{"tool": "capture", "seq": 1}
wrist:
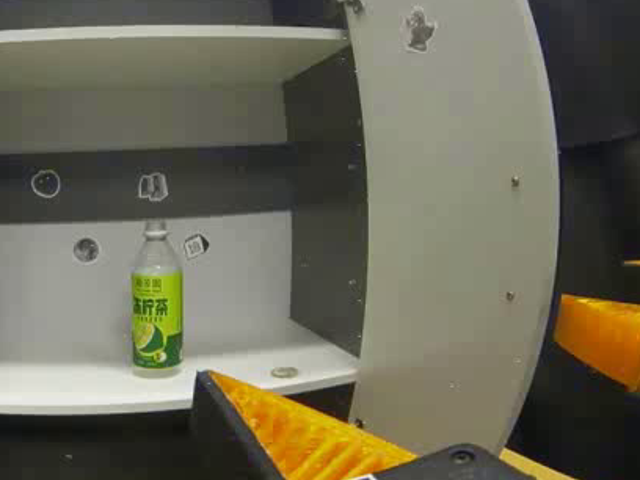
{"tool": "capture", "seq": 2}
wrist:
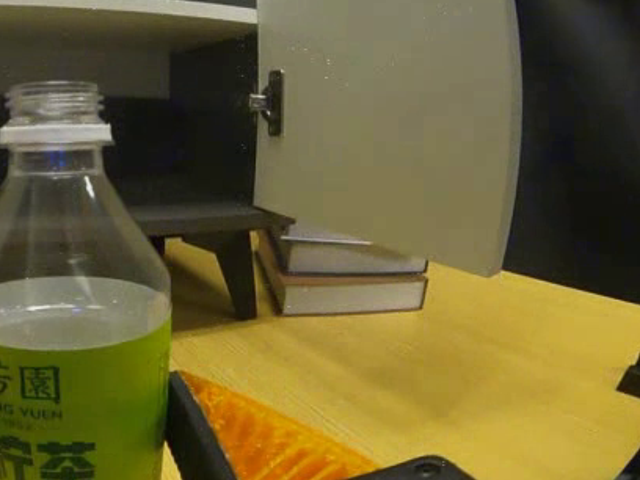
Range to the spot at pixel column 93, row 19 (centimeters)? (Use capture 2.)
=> 34.9 cm.
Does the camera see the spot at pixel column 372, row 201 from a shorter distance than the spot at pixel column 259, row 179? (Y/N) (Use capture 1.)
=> Y.
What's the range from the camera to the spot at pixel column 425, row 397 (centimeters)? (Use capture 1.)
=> 48.2 cm.
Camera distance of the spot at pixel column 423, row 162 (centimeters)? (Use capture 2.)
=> 31.3 cm.
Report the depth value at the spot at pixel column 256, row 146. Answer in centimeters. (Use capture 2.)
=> 44.6 cm.
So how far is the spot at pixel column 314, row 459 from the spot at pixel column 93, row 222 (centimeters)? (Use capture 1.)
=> 63.8 cm.
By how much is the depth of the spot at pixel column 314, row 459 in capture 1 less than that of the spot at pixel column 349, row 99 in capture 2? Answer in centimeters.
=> 23.8 cm.
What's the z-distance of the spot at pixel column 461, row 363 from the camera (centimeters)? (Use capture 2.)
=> 47.1 cm.
